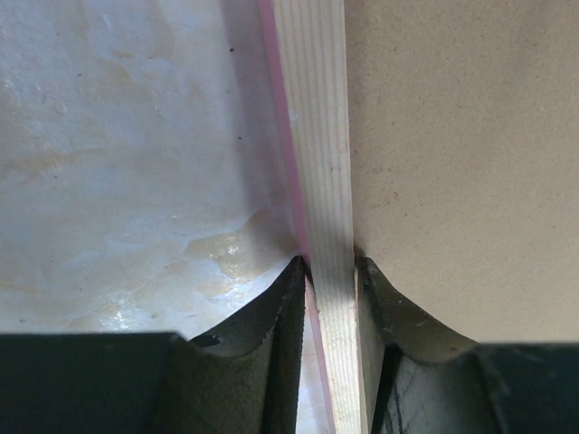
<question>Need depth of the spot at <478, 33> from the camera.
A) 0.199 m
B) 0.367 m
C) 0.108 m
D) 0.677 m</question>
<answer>C)</answer>
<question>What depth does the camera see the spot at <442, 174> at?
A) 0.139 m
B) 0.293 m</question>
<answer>A)</answer>
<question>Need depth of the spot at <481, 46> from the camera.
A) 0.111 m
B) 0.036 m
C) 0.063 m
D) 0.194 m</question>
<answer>A)</answer>
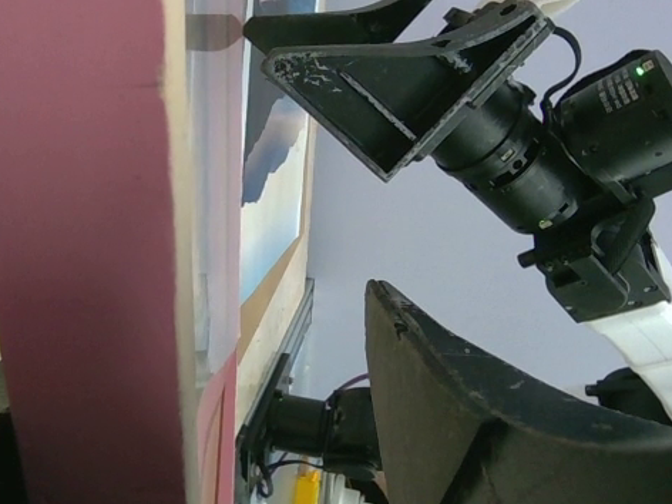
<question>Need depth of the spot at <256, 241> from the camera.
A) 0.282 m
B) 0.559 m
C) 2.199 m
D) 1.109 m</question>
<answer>B)</answer>
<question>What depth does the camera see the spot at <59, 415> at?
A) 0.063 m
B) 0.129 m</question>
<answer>A)</answer>
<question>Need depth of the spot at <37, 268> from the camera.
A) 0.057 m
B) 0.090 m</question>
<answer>A)</answer>
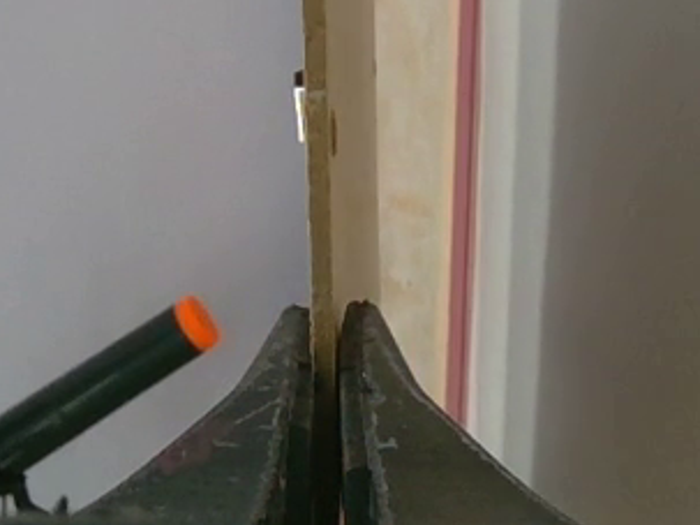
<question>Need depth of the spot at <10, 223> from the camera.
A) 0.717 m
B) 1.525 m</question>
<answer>A)</answer>
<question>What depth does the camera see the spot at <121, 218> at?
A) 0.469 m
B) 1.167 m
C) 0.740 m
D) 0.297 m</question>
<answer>C)</answer>
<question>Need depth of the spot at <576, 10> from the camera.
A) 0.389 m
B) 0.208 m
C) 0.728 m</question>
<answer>A)</answer>
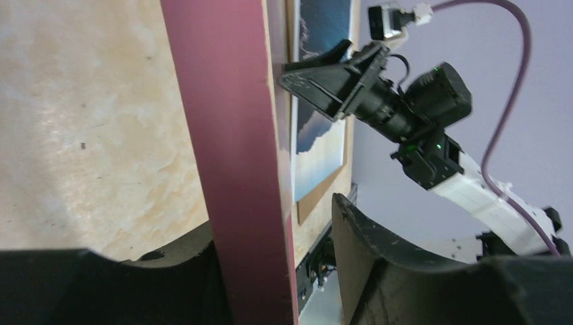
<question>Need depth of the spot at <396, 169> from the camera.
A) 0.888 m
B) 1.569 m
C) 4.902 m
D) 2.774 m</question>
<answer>A)</answer>
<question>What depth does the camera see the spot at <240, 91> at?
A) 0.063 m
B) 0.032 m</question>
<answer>A)</answer>
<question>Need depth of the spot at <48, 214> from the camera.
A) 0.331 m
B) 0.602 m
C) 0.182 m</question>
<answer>C)</answer>
